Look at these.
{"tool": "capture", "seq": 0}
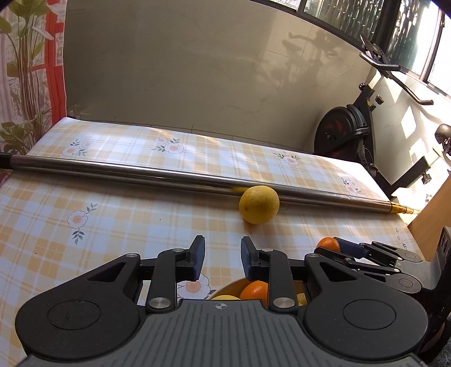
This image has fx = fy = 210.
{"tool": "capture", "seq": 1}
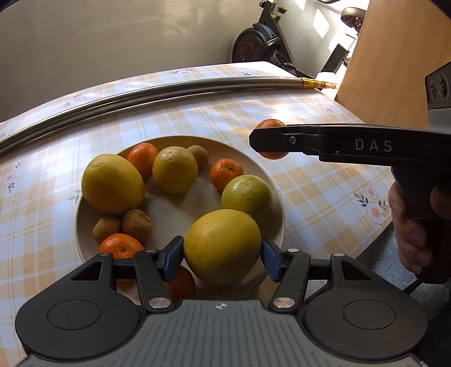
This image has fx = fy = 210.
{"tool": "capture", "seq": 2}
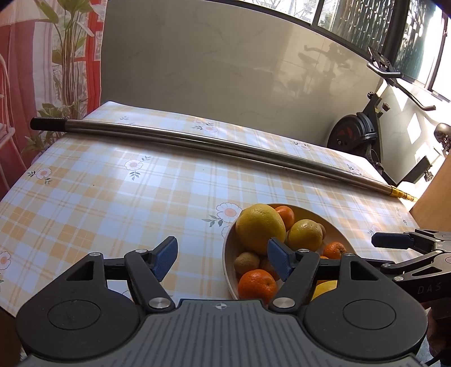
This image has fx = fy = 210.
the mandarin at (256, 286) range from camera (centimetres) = 18
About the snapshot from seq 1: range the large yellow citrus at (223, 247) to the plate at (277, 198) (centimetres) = 10
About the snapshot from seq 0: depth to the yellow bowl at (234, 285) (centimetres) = 21
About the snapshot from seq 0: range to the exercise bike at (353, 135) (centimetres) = 103
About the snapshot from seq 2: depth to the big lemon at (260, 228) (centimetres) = 22
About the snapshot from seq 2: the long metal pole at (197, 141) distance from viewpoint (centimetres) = 40
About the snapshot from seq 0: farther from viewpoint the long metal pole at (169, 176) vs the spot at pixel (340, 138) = spot at pixel (340, 138)
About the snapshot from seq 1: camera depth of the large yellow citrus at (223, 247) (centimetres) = 11
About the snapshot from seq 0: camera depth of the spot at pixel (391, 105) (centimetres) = 98
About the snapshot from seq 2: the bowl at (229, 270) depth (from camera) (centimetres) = 20
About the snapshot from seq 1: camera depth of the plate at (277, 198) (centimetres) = 20
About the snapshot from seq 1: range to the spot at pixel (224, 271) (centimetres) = 11
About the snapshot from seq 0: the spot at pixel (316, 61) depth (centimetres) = 115
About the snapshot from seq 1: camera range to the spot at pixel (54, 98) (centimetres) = 100
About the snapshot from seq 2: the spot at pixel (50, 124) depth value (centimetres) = 35
